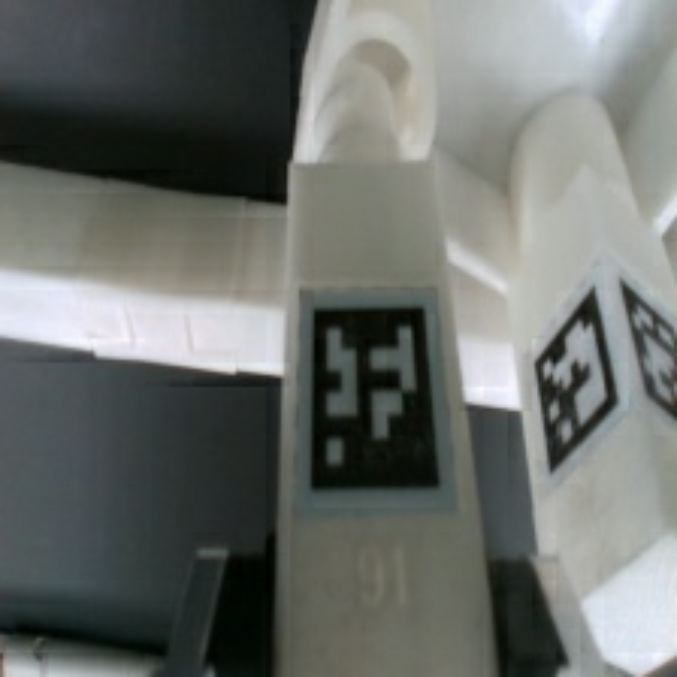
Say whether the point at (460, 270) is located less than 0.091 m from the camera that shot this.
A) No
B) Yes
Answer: A)
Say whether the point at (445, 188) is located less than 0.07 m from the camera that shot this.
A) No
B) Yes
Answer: A)
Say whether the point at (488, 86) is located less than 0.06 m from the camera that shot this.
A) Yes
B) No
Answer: B)
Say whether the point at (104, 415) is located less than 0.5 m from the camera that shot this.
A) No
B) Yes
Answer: B)
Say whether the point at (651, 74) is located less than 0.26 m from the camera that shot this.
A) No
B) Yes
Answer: B)
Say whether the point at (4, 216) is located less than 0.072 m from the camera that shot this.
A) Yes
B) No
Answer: B)
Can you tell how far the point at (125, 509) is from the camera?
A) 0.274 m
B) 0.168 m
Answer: A)
